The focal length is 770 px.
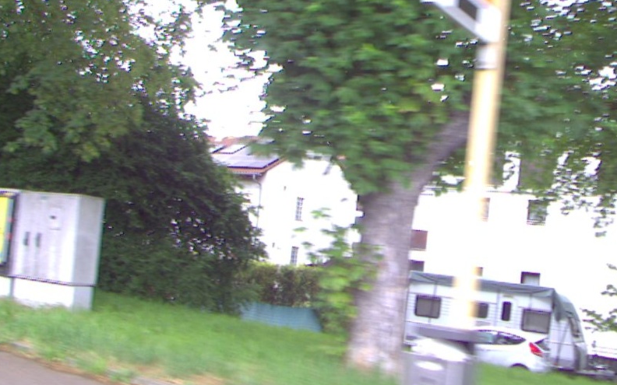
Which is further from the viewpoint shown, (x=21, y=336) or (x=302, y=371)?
(x=21, y=336)

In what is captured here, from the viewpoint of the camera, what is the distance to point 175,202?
68.4ft

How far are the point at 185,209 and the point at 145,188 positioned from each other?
98cm

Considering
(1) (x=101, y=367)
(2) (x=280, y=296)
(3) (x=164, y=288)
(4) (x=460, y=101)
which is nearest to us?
(1) (x=101, y=367)

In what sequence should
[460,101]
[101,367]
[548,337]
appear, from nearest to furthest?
1. [101,367]
2. [460,101]
3. [548,337]

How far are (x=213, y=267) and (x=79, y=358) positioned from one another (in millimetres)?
11732

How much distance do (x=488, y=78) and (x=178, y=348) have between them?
4.37 m

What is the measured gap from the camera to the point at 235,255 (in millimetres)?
18967

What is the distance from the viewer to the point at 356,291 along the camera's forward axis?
7545 millimetres

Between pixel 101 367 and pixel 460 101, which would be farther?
pixel 460 101

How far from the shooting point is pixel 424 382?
14.0 feet

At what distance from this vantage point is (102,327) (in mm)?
8071

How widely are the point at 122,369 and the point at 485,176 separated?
146 inches

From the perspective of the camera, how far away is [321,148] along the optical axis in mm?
7098

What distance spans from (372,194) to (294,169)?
0.80 meters

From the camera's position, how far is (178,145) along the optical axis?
19.1 meters

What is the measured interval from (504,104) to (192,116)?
1284 centimetres

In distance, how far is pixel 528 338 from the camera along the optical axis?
19797 millimetres

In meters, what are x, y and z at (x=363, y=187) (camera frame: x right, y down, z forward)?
(0.49, -0.04, 6.70)

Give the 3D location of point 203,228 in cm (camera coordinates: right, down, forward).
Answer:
(-238, 81, 1812)

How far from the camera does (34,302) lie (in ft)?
33.7

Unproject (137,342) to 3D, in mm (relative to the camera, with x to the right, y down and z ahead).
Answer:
(-1663, 1432, 7710)
